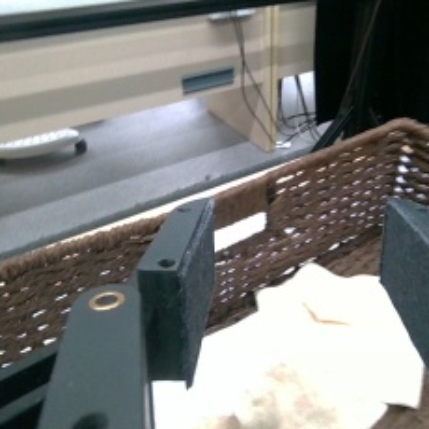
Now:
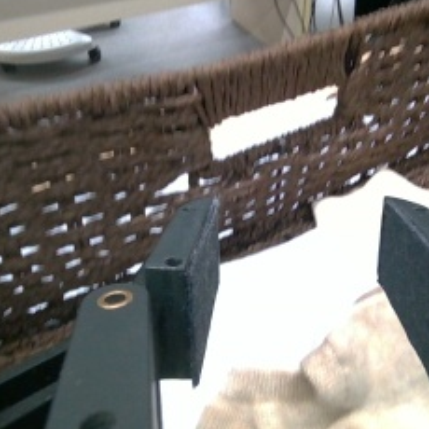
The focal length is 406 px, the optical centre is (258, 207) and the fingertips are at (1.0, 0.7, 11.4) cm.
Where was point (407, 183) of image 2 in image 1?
[327, 272]
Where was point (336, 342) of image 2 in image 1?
[252, 391]
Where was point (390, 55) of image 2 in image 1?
[300, 187]
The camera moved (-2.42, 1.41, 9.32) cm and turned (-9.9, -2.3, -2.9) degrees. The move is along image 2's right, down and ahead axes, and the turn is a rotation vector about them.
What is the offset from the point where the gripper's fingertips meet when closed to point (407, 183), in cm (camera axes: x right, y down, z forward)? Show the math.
In image 1: (327, 272)
Lens distortion: small
Corrected for the turn = (327, 272) rotated by (9.9, 2.3, 2.9) degrees = (341, 205)
Parallax in x = 341 − 407 = -66 px
Pixels from centre = 341 − 258 = 83 px
Depth = (focal length × move right − pixels from centre × move ahead) ÷ parallax = (406 × (-2.42) − 83 × 9.32) ÷ (-66) = (-982.52 − 773.56) ÷ (-66) = -1756.08 ÷ (-66) = 26.6 cm
Right of the camera = (x − centre x) × depth ÷ focal length = (407 − 258) × 26.6 ÷ 406 = 9.8 cm
Down from the camera = (y − centre y) × depth ÷ focal length = (183 − 207) × 26.6 ÷ 406 = -1.6 cm
Offset = (right, down, depth) − fingertips = (9.8, -1.6, 26.6) − (1.0, 0.7, 11.4) = (8.8, -2.3, 15.2) cm
Would the fingertips close on that exact spot? no
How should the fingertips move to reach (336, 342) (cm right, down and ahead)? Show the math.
In image 1: (252, 391)
Lens distortion: small
Corrected for the turn = (252, 391) rotated by (9.9, 2.3, 2.9) degrees = (261, 312)
Parallax in x = 261 − 336 = -75 px
Pixels from centre = 261 − 258 = 3 px
Depth = (focal length × move right − pixels from centre × move ahead) ÷ parallax = (406 × (-2.42) − 3 × 9.32) ÷ (-75) = (-982.52 − 27.96) ÷ (-75) = -1010.48 ÷ (-75) = 13.5 cm
Right of the camera = (x − centre x) × depth ÷ focal length = (336 − 258) × 13.5 ÷ 406 = 2.6 cm
Down from the camera = (y − centre y) × depth ÷ focal length = (342 − 207) × 13.5 ÷ 406 = 4.5 cm
Offset = (right, down, depth) − fingertips = (2.6, 4.5, 13.5) − (1.0, 0.7, 11.4) = (1.6, 3.8, 2.1) cm
Would the fingertips close on that exact spot? no
